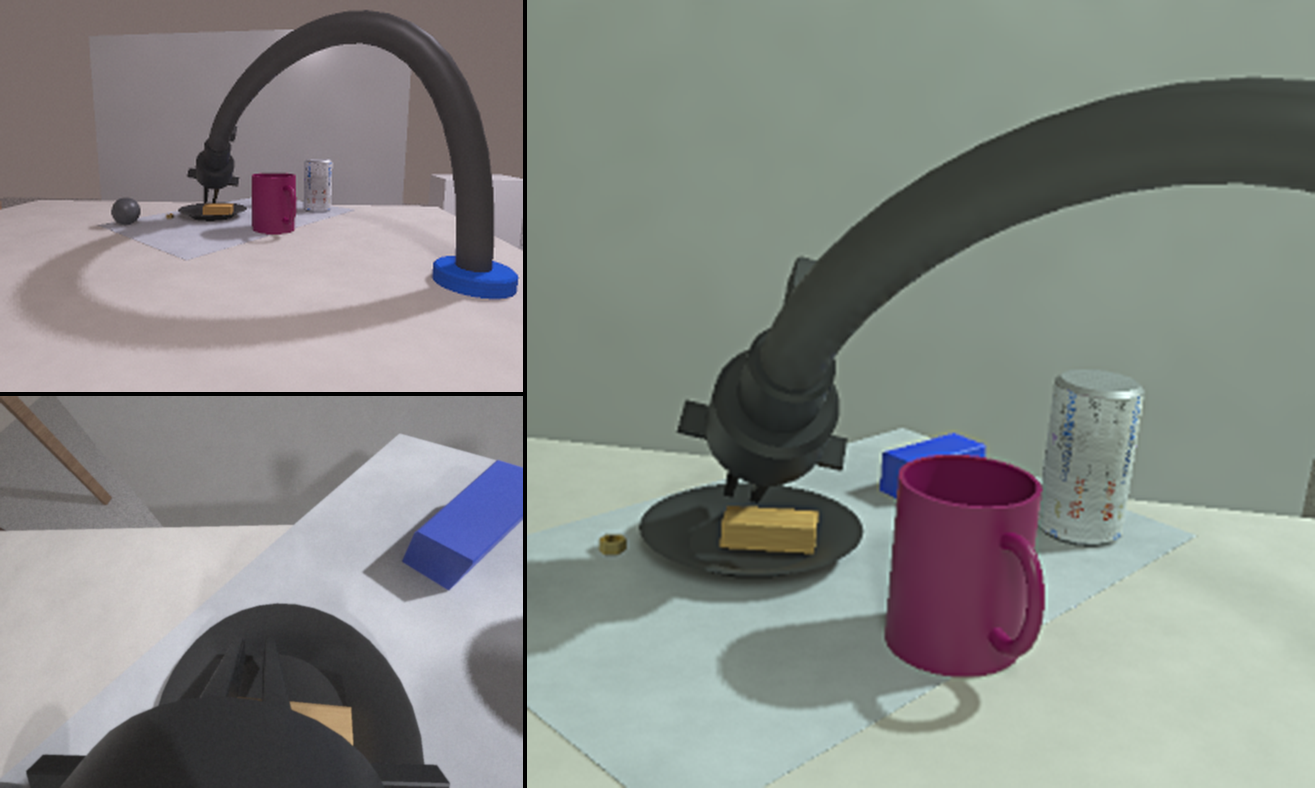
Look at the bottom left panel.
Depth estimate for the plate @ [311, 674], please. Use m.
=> 0.161 m
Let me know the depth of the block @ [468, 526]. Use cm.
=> 15.1 cm
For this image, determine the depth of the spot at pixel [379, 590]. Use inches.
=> 7.1 in
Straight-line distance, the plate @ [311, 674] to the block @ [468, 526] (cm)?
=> 13.5 cm
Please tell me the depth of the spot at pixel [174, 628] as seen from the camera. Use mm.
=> 208 mm
